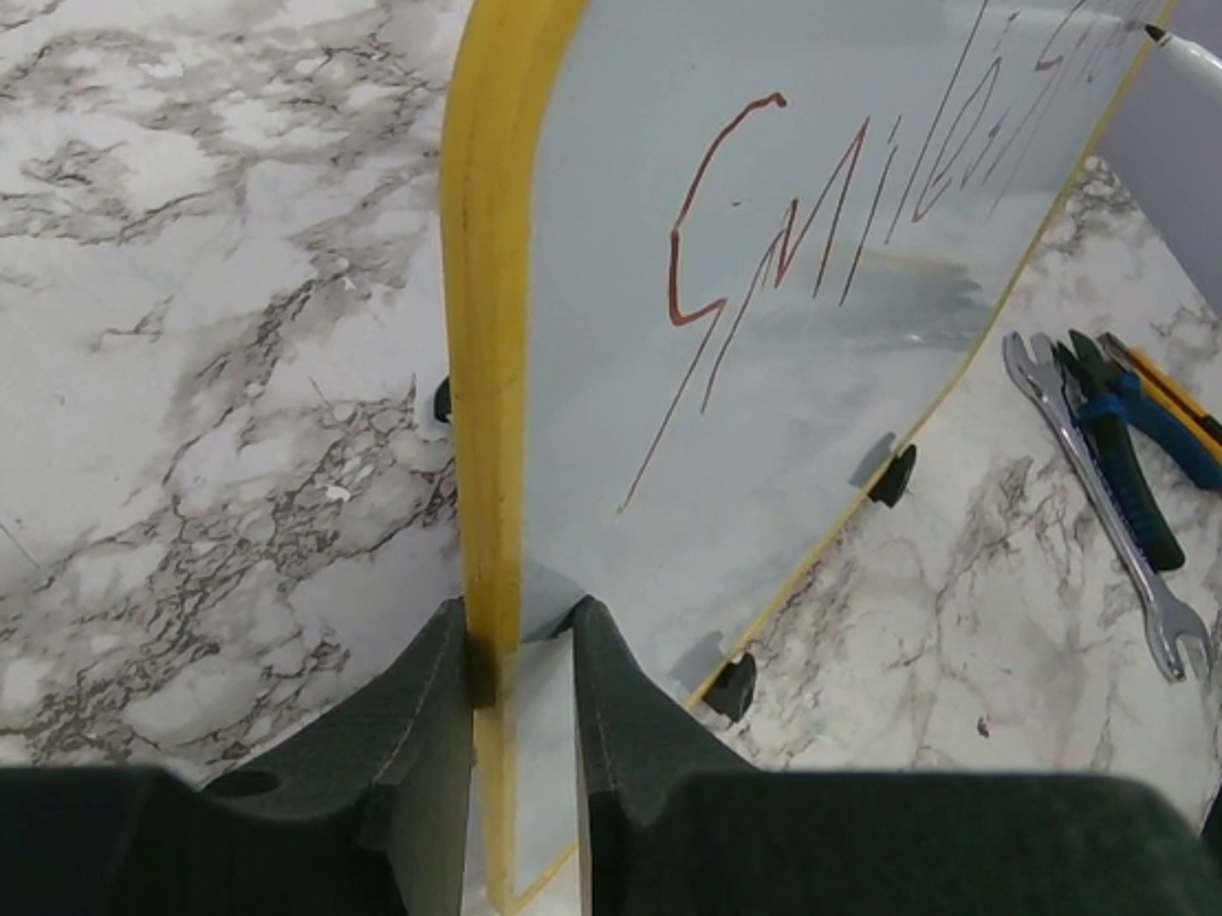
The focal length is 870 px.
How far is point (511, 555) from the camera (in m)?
0.11
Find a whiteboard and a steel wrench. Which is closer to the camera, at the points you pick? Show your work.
Whiteboard: at (800, 177), depth ≈ 11.5 cm
Steel wrench: at (1170, 622), depth ≈ 49.9 cm
Depths: 11.5 < 49.9
Closer: whiteboard
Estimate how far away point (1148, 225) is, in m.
0.64
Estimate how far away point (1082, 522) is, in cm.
49.4
